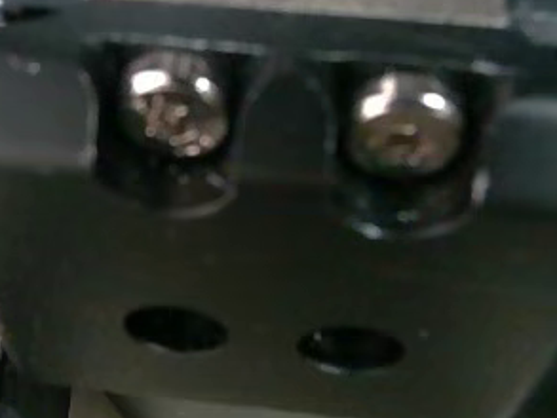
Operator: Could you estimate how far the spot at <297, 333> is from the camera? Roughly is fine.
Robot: 5 centimetres.
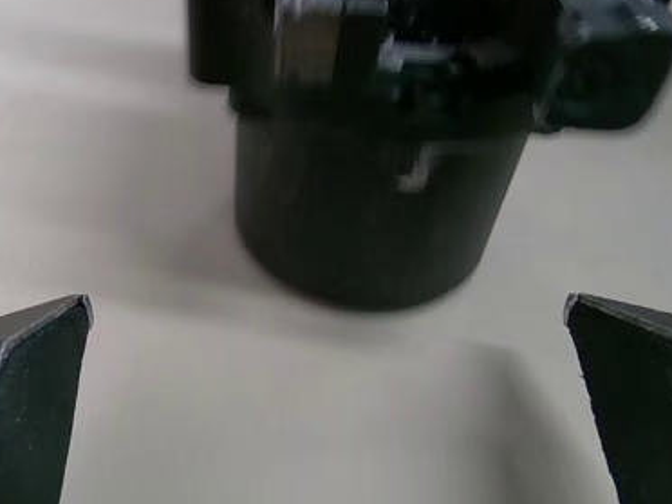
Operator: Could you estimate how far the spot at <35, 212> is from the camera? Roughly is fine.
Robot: 13 centimetres.
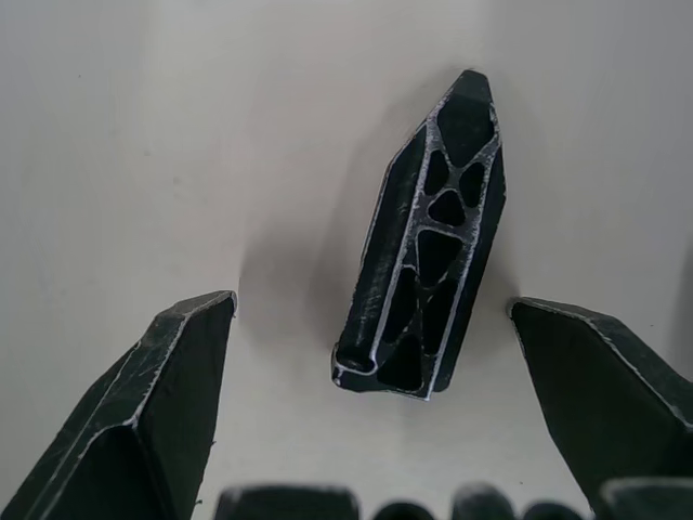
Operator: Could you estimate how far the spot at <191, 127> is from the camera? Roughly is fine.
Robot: 11 centimetres.
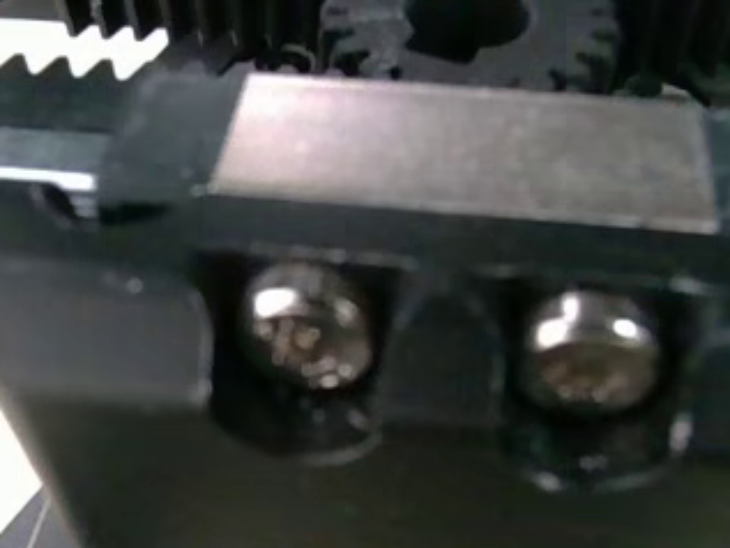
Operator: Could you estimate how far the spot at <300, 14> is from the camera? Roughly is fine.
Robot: 6 centimetres.
